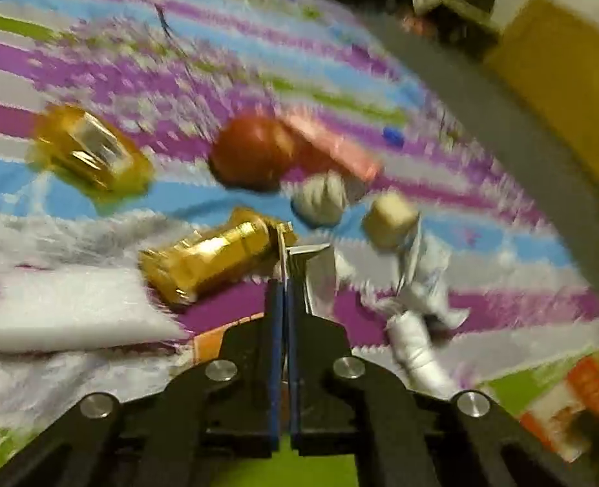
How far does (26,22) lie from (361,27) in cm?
95.5

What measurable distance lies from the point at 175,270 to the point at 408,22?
170.4 centimetres

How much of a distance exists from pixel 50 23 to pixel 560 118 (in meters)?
1.73

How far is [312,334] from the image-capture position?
9.8 centimetres

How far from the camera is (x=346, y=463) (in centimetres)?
22.4

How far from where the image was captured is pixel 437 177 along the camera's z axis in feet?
1.91

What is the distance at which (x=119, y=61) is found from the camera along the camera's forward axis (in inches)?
16.29

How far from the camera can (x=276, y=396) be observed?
7.8cm

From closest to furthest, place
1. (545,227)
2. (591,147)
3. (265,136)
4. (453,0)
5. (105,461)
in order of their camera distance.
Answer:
(105,461)
(265,136)
(545,227)
(591,147)
(453,0)

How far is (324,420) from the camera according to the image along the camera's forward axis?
2.84 inches

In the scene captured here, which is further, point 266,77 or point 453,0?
point 453,0

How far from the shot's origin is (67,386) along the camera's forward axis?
17.9cm

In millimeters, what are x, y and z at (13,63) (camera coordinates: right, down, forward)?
(-317, -188, 320)

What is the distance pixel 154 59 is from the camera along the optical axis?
17.59 inches

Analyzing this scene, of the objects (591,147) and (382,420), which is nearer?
(382,420)

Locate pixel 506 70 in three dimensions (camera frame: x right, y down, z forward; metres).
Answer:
(0.998, -0.788, 1.564)

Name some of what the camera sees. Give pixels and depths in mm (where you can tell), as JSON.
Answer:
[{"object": "crumpled paper ball", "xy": [318, 198], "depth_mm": 369}, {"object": "pink box", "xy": [335, 151], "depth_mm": 435}, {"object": "gold wrapper", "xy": [212, 263], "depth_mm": 254}, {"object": "white tablet box", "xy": [315, 277]}, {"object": "yellow packet", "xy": [88, 152], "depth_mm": 270}, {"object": "white tissue pack", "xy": [63, 312], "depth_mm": 183}]

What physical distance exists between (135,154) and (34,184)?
8.6 centimetres
